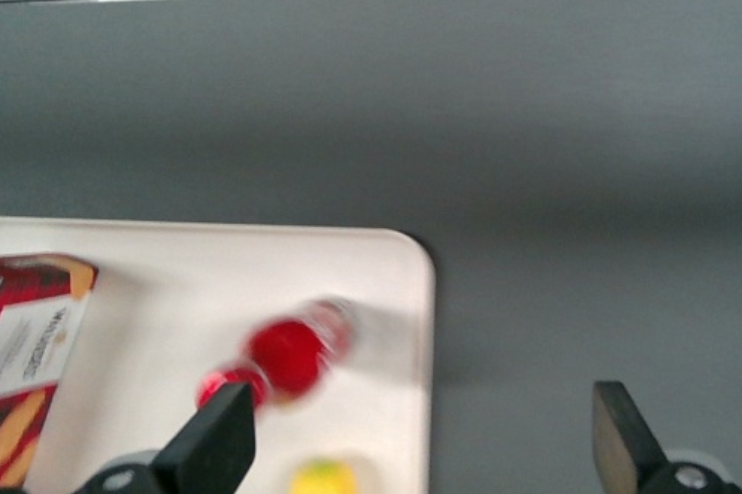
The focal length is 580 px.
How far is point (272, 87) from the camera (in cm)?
46.4
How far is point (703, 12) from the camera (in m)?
0.464
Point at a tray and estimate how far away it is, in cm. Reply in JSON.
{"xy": [182, 290], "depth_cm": 44.9}
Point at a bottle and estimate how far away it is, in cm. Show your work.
Pixel: (291, 351)
Edge pixels: (260, 327), (296, 398)
Apparent size = sqrt((296 - 260)**2 + (398 - 327)**2) = 80 px
Physical size ~ 4.4 cm
Distance from the camera = focal length * physical size / apparent size = 580 * 4.4 / 80 = 31.9 cm
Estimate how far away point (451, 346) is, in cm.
44.1
